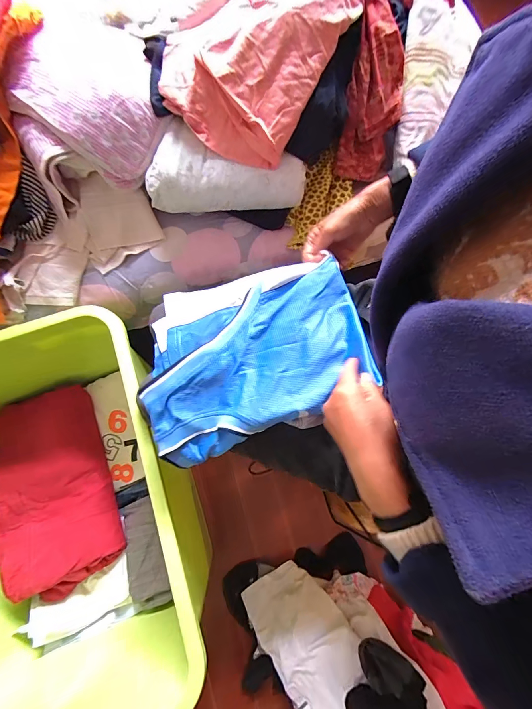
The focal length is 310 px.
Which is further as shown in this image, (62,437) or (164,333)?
(62,437)

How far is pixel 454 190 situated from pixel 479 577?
175 mm

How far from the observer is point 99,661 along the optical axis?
0.599m

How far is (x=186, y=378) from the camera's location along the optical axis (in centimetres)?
43.7

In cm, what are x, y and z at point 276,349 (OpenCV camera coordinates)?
(1.4, -0.6, 43.5)

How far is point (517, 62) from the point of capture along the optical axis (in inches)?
6.13

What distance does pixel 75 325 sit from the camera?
1.867ft

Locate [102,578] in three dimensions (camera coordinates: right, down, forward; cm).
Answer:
(-36.9, 50.4, 69.3)

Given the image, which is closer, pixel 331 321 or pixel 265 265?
pixel 331 321

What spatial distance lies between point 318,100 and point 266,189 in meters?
0.137

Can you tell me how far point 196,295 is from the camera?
0.488m

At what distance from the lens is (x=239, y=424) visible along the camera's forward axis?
415 millimetres

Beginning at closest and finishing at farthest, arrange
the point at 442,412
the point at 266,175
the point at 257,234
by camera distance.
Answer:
the point at 442,412 < the point at 266,175 < the point at 257,234

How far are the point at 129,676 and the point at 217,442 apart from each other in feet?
1.686

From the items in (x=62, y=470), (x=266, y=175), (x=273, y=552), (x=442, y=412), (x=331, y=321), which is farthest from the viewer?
(x=273, y=552)

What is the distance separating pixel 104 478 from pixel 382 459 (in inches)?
27.36

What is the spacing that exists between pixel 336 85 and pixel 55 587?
42.89 inches

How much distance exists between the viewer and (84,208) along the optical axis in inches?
21.61

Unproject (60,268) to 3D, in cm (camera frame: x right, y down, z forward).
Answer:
(-37.8, -15.6, 57.0)

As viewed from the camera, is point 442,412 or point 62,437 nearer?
point 442,412

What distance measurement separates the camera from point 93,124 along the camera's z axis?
0.475 metres

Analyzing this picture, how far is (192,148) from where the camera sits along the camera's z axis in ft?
1.658

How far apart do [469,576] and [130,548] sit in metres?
0.794
